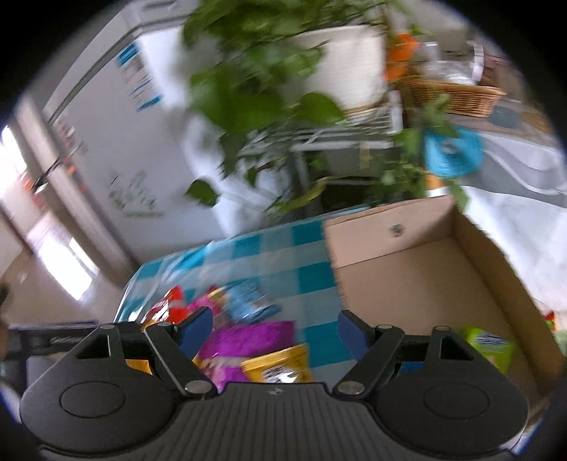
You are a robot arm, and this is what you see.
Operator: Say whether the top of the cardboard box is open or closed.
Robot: Open
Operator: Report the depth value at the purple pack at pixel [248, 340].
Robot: 10.5 in.
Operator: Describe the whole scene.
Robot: A black gripper is held over a table with a blue striped cloth, where colourful packs in purple, yellow, red and blue lie on the left and a brown cardboard box with a green item inside stands on the right. Behind the table, a leafy trailing plant in a white pot sits on a metal rack, with a woven basket further right.
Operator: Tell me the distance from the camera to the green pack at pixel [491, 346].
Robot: 7.1 in.
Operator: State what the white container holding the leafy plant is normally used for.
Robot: Holding a growing plant
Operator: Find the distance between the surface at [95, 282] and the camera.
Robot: 41.2 in.
